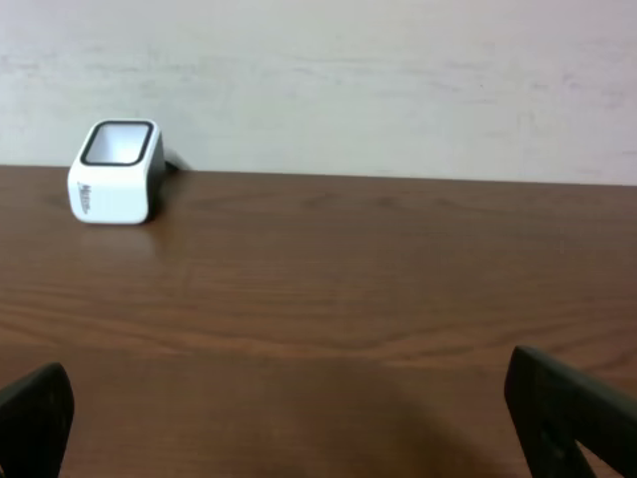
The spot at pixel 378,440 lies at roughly 26.9 centimeters from the camera.
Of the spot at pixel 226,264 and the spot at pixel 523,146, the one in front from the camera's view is the spot at pixel 226,264.
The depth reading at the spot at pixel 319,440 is 26.6 centimeters.
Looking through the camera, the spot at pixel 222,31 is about 51.0 centimeters away.
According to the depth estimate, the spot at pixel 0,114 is 55.2 centimeters from the camera.
